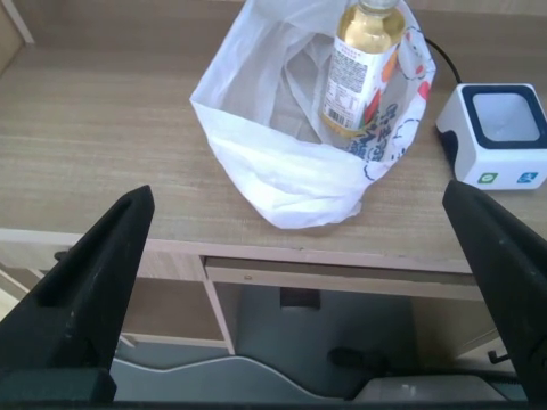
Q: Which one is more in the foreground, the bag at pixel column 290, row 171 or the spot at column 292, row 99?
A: It looks like the bag at pixel column 290, row 171 is nearer.
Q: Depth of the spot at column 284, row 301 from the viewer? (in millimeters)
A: About 1072 millimetres from the camera.
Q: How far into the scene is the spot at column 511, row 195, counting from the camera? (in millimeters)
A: Somewhere near 447 millimetres.
